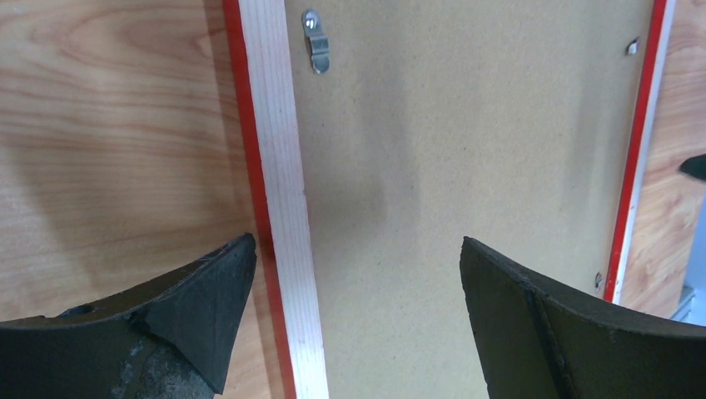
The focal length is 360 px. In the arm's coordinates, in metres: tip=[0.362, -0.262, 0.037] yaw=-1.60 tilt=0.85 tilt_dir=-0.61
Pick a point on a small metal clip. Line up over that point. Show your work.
Small metal clip: at (315, 35)
Where the gripper would land: (332, 232)
Offset right in the image: about -0.009 m
Offset up in the image: about 0.084 m
Image right, in the arm's axes = (cos(yaw), sin(yaw)) = (cos(-1.60), sin(-1.60)) = (-0.029, -1.000)
Image up, in the arm's axes = (-sin(yaw), cos(yaw)) = (1.000, -0.029)
Move = offset right * image right + offset up * image up = -0.009 * (-0.029, -1.000) + 0.084 * (1.000, -0.029) = (0.084, 0.007) m
Target = tip + move = (0.362, -0.262) + (0.084, 0.007) = (0.446, -0.255) m
Length of the move = sqrt(0.084^2 + 0.007^2) = 0.084 m
Lined up to begin with (within 0.02 m)? 0.084 >= 0.02, so no
